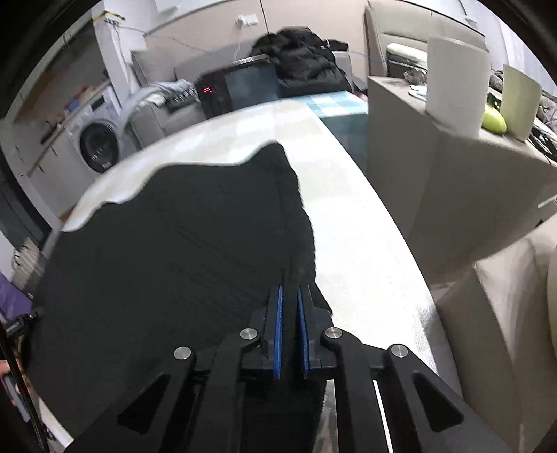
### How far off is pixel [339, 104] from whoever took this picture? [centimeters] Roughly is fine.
65 centimeters

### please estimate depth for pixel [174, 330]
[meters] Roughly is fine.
0.13 meters

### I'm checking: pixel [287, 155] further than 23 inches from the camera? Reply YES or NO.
NO

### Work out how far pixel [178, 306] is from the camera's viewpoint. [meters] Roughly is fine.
0.14 meters

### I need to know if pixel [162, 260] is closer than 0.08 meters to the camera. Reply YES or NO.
NO

